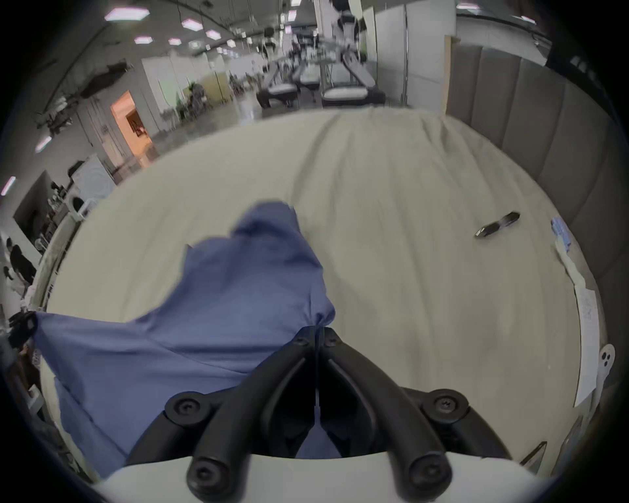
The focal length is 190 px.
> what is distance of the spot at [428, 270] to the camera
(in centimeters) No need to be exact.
Roughly 16 centimeters.
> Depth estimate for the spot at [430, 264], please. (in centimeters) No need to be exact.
Its depth is about 16 centimeters.
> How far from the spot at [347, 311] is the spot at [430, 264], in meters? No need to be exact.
About 0.10 meters apart.
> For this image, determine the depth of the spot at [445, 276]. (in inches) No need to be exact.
It's about 6 inches away.
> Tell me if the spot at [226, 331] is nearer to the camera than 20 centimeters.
Yes.
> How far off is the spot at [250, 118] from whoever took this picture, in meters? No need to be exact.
Estimated at 2.53 meters.
